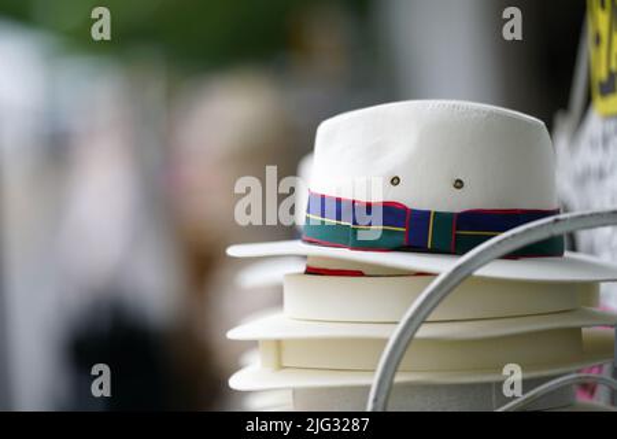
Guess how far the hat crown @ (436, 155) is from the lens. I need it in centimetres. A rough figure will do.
It's about 106 centimetres away.
